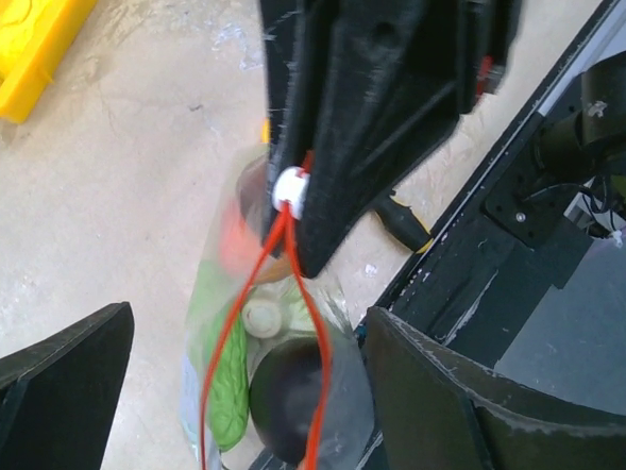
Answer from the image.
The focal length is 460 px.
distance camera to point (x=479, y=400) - 7.8 cm.
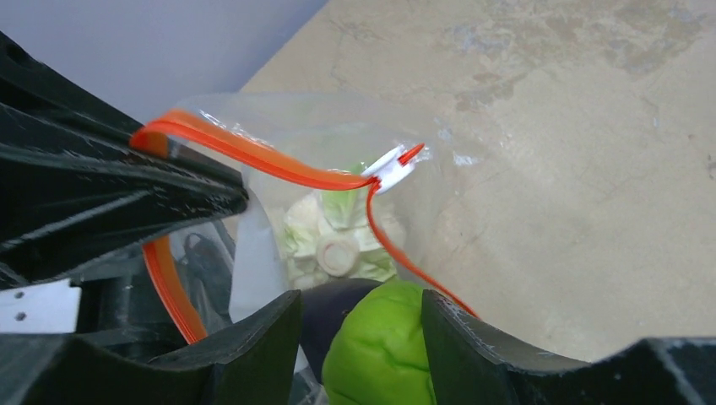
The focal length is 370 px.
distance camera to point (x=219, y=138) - 12.2 cm.
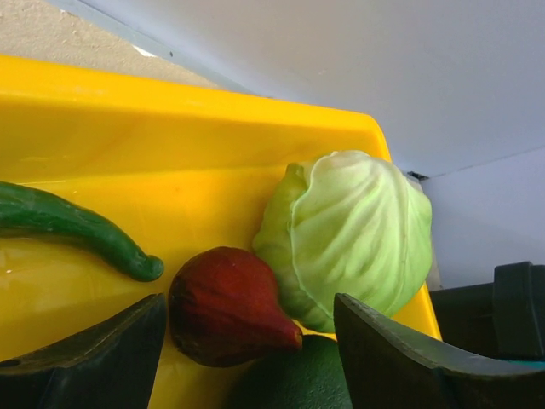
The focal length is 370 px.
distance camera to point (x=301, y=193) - 18.6 cm.
